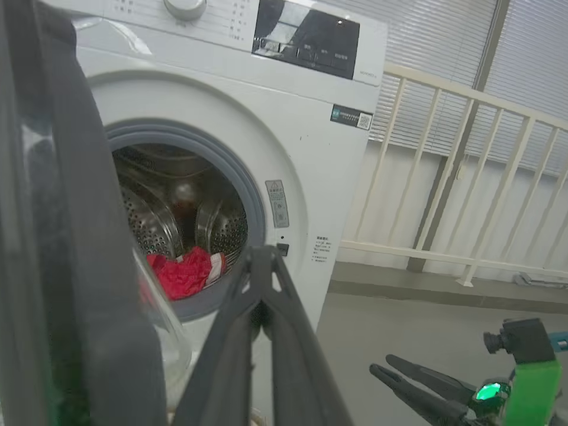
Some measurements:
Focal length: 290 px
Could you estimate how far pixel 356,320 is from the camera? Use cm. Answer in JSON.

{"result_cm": 114.8}

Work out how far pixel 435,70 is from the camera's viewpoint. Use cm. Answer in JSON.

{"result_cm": 123.2}

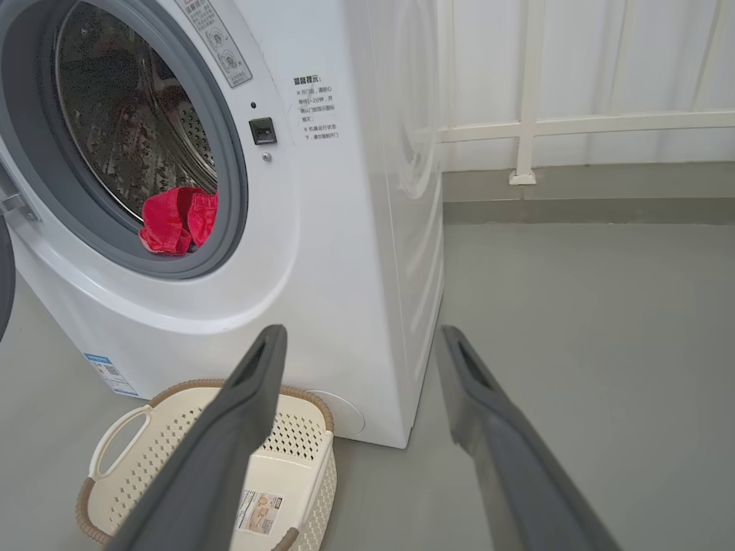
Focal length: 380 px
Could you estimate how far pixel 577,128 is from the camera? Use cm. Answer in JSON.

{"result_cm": 96.2}

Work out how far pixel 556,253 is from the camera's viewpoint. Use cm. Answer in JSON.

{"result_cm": 88.3}

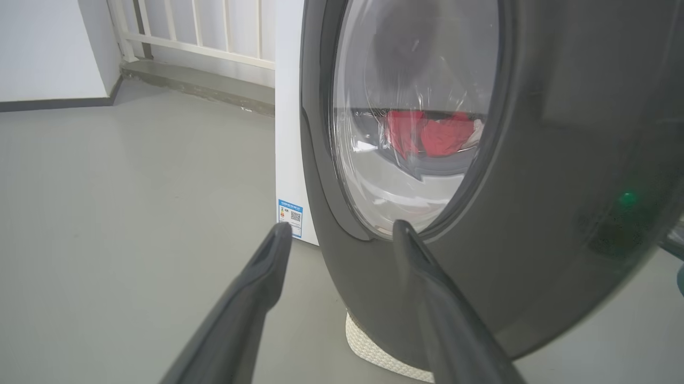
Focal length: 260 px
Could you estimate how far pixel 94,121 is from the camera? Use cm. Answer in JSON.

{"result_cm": 112.1}

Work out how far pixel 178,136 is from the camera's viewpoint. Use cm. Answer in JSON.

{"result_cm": 107.4}

